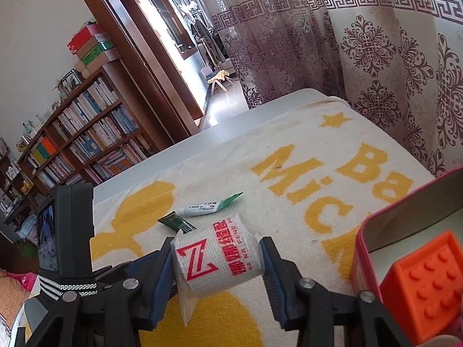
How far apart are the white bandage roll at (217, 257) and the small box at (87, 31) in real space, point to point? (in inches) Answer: 59.9 inches.
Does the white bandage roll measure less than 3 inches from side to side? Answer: Yes.
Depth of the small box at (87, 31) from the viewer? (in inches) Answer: 34.5 inches.
